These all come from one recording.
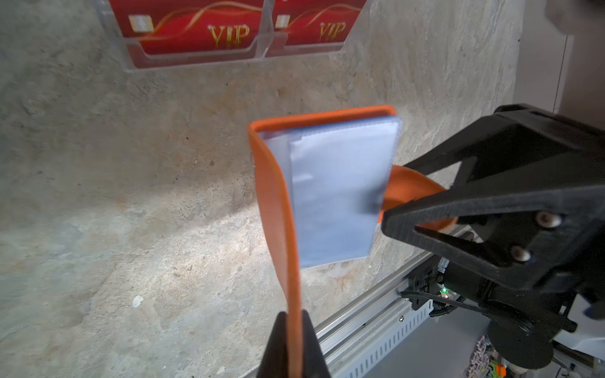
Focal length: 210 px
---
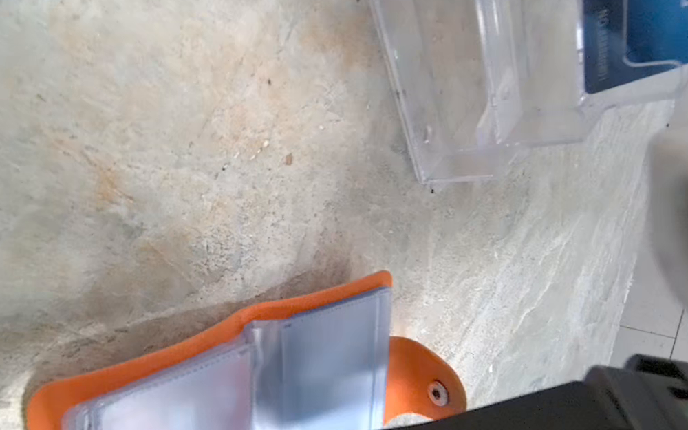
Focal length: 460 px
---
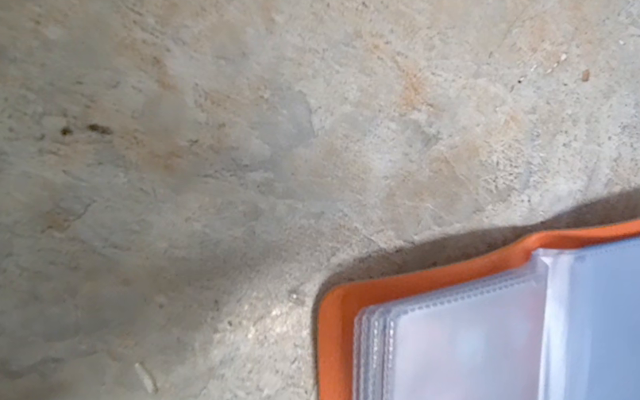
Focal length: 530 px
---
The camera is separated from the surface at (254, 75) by 12 cm.
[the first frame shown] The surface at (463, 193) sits 10 cm from the camera.
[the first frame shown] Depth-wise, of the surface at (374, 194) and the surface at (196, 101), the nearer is the surface at (374, 194).
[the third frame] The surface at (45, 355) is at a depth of 11 cm.
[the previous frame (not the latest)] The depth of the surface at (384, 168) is 21 cm.
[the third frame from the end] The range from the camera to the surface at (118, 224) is 15 cm.
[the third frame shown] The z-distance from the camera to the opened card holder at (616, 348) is 18 cm.
